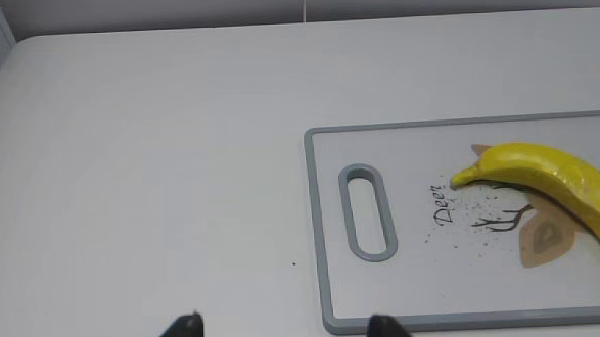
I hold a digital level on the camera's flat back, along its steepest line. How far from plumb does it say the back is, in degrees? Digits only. 44
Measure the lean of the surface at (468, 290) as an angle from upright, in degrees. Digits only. 89
